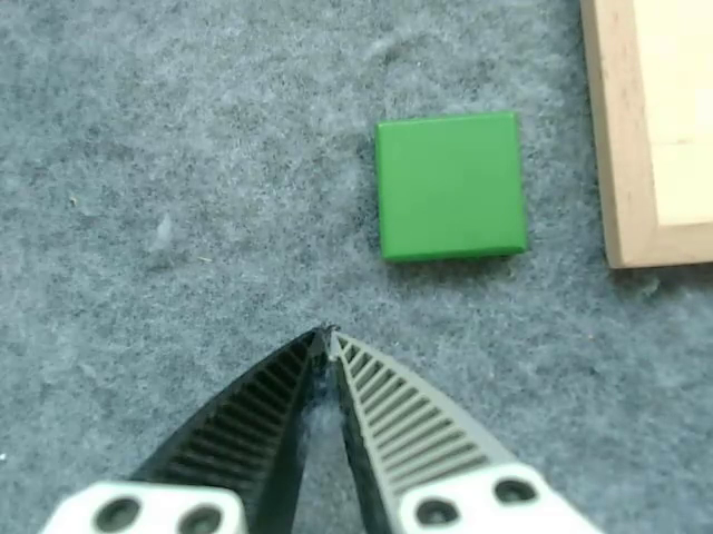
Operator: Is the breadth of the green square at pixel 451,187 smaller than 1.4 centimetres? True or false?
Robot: false
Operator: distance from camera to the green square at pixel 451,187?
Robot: 122 millimetres
